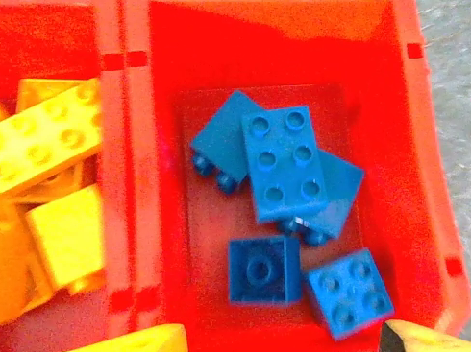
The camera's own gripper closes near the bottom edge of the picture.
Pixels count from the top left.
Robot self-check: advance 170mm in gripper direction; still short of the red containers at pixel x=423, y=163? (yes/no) No.
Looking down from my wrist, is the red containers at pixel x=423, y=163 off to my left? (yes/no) No.
